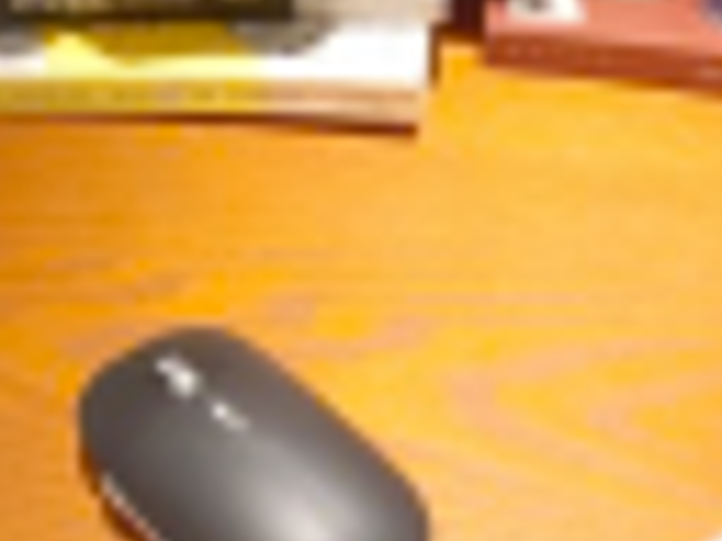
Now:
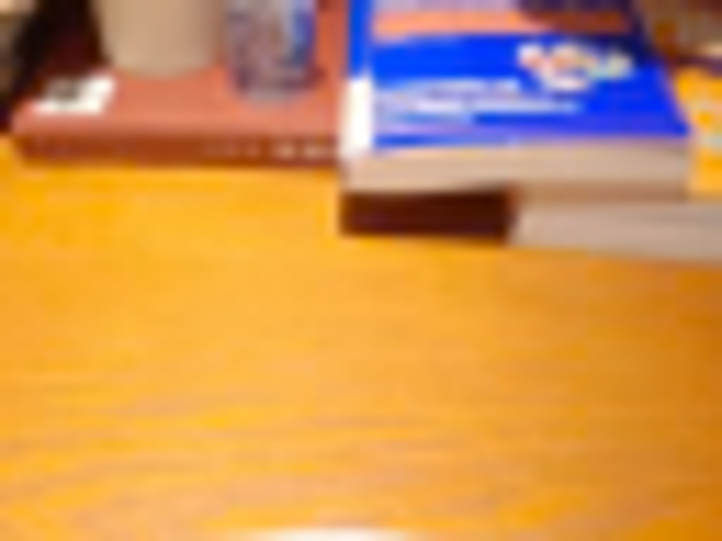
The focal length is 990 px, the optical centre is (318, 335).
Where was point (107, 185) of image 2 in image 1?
[576, 98]
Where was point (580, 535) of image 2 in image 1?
out of view
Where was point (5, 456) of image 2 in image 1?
[608, 361]
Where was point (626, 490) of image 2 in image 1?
out of view
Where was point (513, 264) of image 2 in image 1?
out of view
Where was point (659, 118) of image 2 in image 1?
out of view
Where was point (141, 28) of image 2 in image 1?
out of view
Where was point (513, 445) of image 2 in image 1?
out of view
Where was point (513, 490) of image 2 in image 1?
out of view
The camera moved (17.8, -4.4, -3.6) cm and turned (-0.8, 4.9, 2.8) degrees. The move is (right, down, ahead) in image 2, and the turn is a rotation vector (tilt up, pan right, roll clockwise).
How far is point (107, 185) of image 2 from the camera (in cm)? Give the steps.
Match in image 1: (576, 98)
Lens distortion: too large to triangulate
Depth by eye ≈ 45.6 cm
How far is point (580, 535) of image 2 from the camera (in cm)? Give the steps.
Match in image 1: out of view, so can't triangulate
Depth by eye ≈ 32.2 cm
